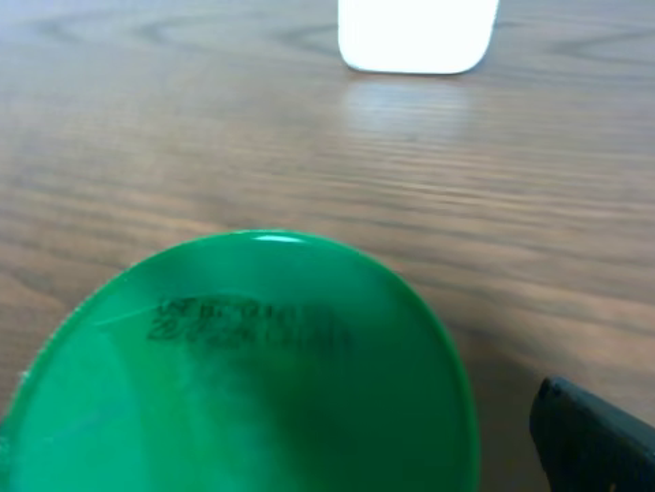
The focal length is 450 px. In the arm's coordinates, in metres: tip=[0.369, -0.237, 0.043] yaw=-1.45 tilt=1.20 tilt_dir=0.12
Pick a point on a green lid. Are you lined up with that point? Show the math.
Green lid: pixel (250, 371)
Spot straight below the gripper: (313, 403)
Offset right in the image: about -0.010 m
Offset up in the image: about -0.006 m (measured parallel to the ground, though from here the point appears above the landing spot)
Image right, in the arm's axes = (cos(yaw), sin(yaw)) = (cos(-1.45), sin(-1.45)) = (0.121, -0.993)
Image up, in the arm's axes = (-sin(yaw), cos(yaw)) = (0.993, 0.121)
Move = offset right * image right + offset up * image up = -0.010 * (0.121, -0.993) + (-0.006) * (0.993, 0.121) = (-0.007, 0.009) m
New position = tip + move = (0.369, -0.237) + (-0.007, 0.009) = (0.362, -0.228) m
Length of the move = sqrt((-0.007)^2 + 0.009^2) = 0.011 m
Lined up (within 0.02 m)? 0.011 < 0.02, so yes
